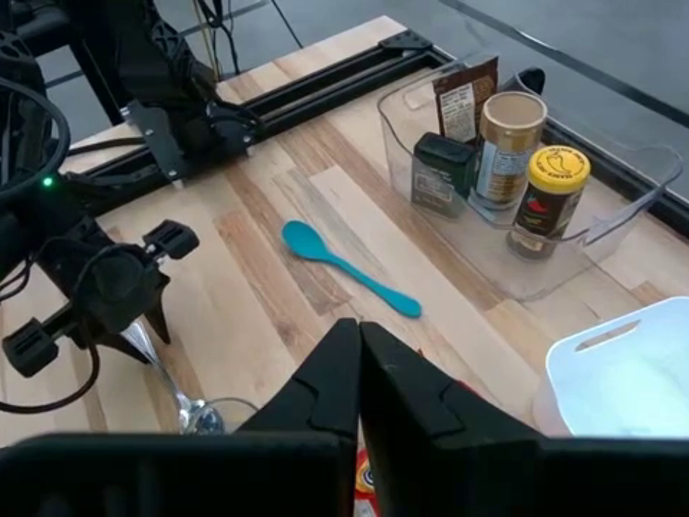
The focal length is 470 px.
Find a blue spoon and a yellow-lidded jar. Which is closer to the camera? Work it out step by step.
Blue spoon: at (305, 241), depth ≈ 51.9 cm
Yellow-lidded jar: at (560, 164), depth ≈ 39.7 cm
Depths: 39.7 < 51.9
Closer to the camera: yellow-lidded jar
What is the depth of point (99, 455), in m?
0.034
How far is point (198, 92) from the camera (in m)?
0.553
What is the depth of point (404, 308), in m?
0.458
